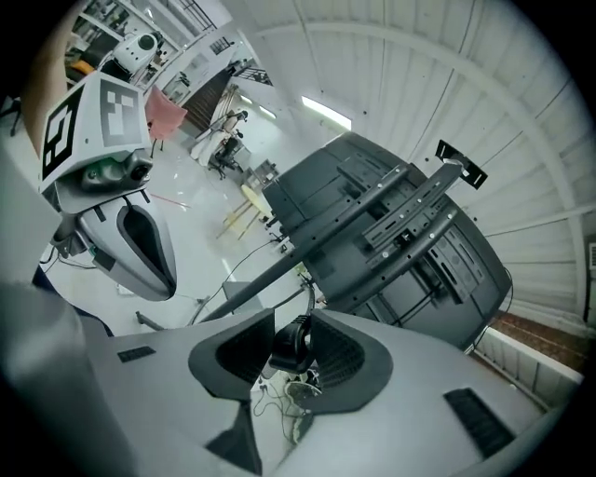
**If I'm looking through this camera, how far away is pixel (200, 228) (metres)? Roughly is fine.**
1.6 m

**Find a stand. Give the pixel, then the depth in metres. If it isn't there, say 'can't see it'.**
(342, 217), 0.4 m

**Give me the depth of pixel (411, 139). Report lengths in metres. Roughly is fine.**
1.3 m

